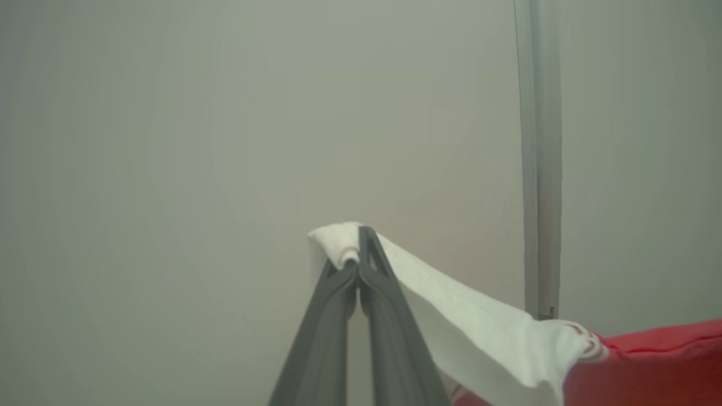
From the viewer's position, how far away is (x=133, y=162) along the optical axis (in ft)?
0.990

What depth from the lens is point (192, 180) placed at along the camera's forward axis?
1.022ft

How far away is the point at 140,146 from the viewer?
11.88 inches
